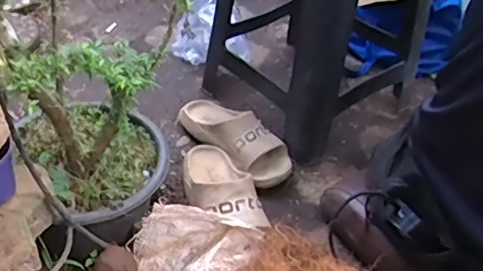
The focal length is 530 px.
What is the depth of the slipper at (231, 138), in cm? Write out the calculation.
Opposite edges: (190, 101), (288, 177)
Actual size across the view ~ 24.3 cm
Apparent size = sqrt((288 - 190)**2 + (177 - 101)**2) = 124 px
Depth = focal length * actual size / apparent size = 530 * 24.3 / 124 = 103.9 cm
